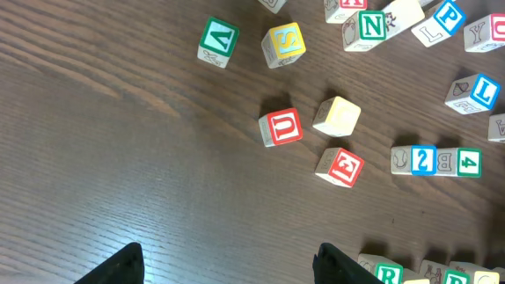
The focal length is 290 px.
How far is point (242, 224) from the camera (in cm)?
29.1
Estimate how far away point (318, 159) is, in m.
0.304
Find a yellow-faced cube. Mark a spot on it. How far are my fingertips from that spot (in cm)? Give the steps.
Where the fingertips would meet: at (224, 260), depth ≈ 9.5 cm
Yellow-faced cube: at (337, 115), depth ≈ 27.5 cm
Forward = object depth - fingertip depth = 27.5 - 9.5 = 18.0 cm
Right of the fingertips ≈ 10.7 cm
Down from the fingertips ≈ -7.5 cm
Distance = √(forward² + right² + down²) = √(18.0² + 10.7² + (-7.5)²) = 22.2 cm
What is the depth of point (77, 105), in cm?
27.0
